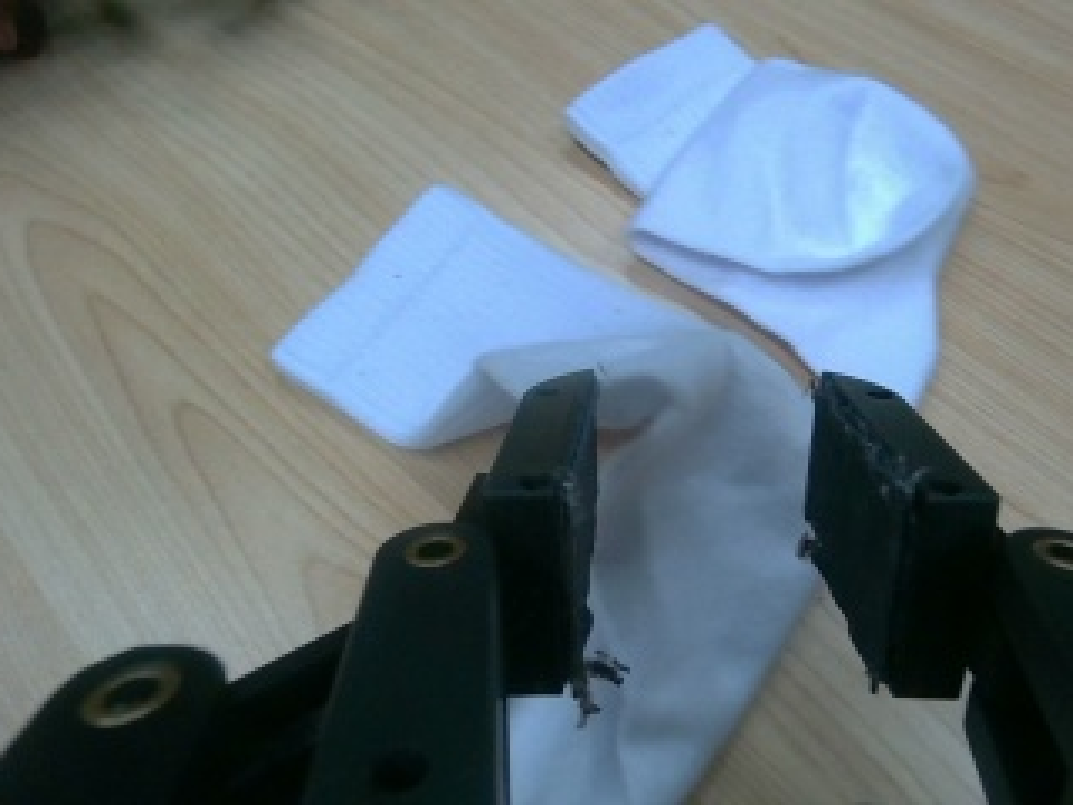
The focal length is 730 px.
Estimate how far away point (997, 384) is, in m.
0.191
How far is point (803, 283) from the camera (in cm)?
19.3
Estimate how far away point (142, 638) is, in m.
0.160
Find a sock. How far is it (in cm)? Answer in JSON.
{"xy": [809, 192], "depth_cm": 20.0}
